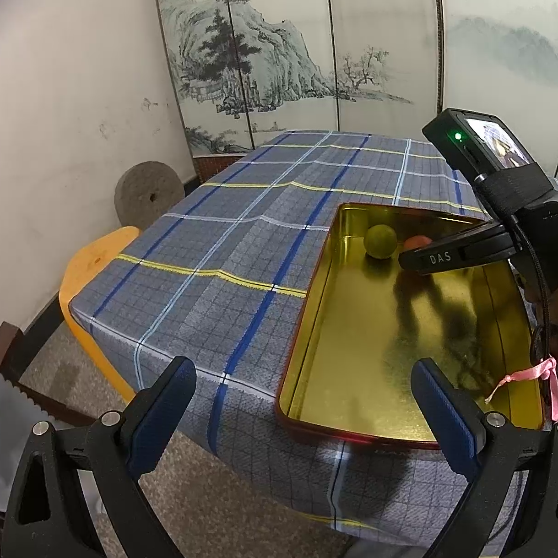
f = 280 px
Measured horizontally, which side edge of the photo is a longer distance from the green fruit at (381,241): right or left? Left
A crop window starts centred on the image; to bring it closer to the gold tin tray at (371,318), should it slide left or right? Right
